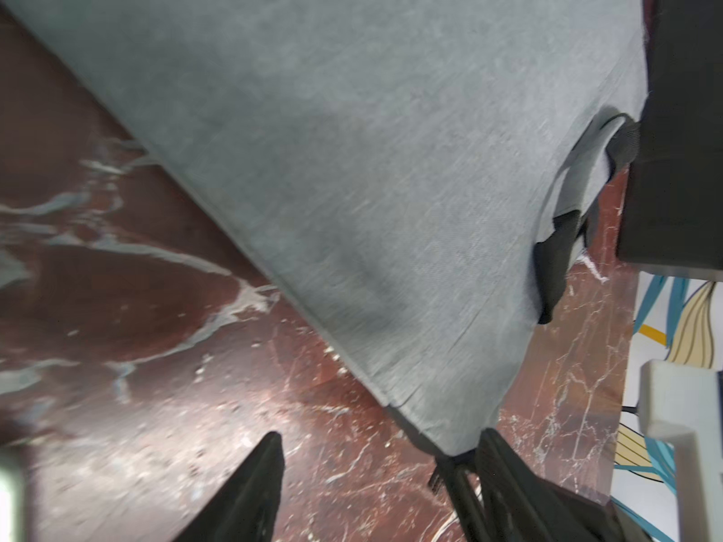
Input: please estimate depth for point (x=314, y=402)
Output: Close to 0.158 meters.
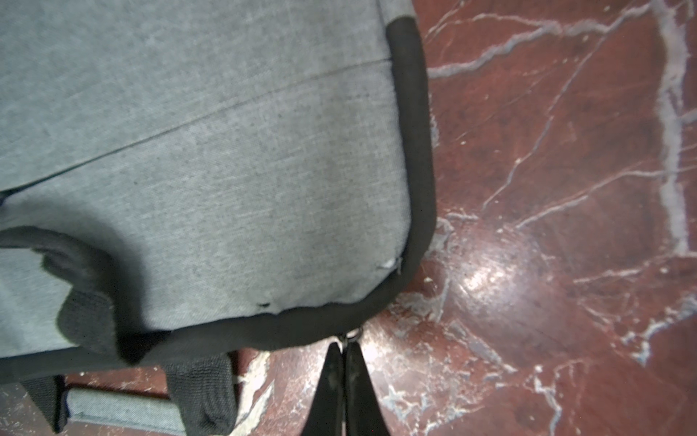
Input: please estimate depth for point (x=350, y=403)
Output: Close to 0.066 meters.
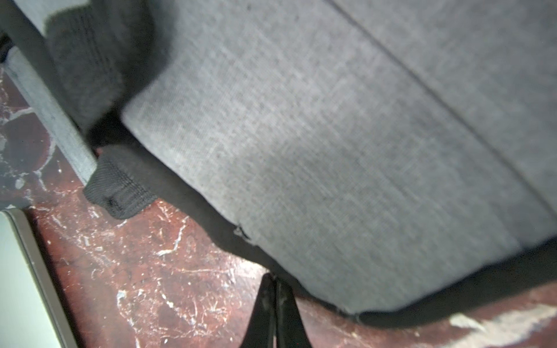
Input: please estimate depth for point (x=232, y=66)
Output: Close to 0.065 meters.
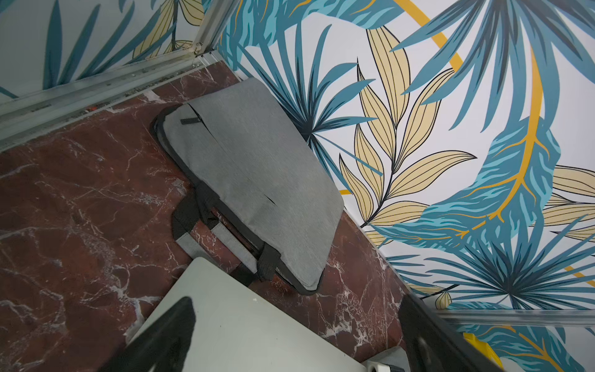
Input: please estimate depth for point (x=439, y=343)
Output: Close to 0.069 meters.
